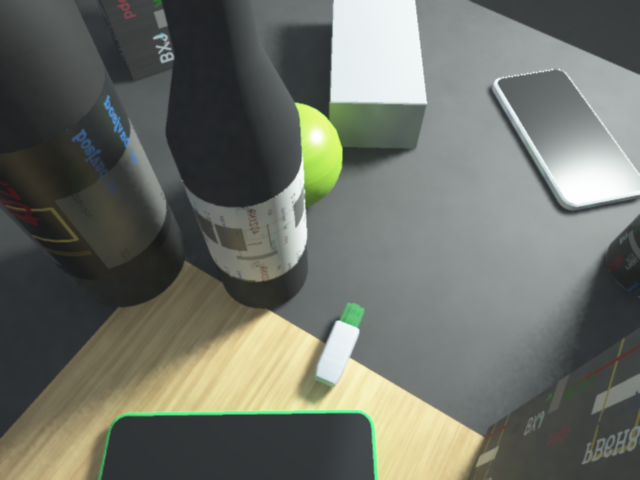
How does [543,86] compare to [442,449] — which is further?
[543,86]

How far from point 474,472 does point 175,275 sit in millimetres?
217

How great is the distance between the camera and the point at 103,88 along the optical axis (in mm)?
213

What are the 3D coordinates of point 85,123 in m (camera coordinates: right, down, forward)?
(-0.099, -0.049, 0.206)

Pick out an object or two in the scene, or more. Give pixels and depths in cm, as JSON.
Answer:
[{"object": "box", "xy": [376, 74], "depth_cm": 37.0}]

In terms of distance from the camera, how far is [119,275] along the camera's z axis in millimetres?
287

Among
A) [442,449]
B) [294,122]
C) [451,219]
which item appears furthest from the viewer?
[451,219]

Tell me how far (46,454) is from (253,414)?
0.388 feet

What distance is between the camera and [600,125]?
1.301ft

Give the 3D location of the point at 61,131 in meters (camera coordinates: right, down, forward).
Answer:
(-0.105, -0.044, 0.198)

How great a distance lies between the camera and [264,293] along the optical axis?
0.300 metres

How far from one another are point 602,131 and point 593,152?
2.6 cm

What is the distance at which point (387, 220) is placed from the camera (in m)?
0.359

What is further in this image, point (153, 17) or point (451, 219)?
point (153, 17)

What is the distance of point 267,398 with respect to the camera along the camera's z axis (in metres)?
0.290

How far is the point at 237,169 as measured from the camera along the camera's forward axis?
201mm

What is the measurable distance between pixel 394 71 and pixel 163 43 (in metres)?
0.204

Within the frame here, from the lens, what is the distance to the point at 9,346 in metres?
0.310
